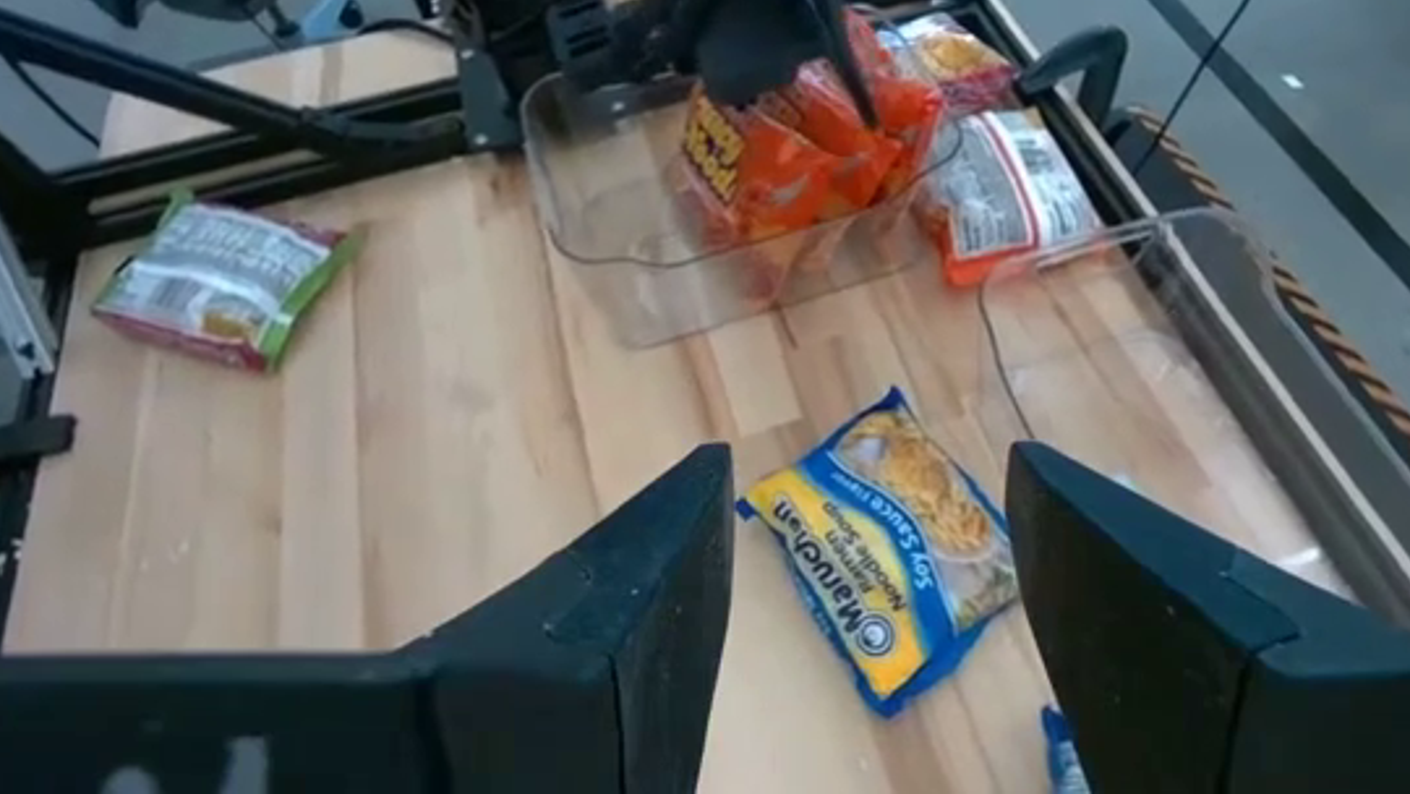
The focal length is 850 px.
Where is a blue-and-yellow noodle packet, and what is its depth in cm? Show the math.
Pixel: (891, 531)
Opposite edges: (821, 444), (963, 651)
Size in the image = √((963 - 821)² + (651 - 444)²) = 251 px
True size ≈ 13.2 cm
Depth = focal length × true size / size in the image = 850 × 13.2 / 251 = 44.7 cm
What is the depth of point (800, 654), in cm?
45.5
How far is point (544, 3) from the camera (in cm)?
59.2
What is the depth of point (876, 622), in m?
0.439
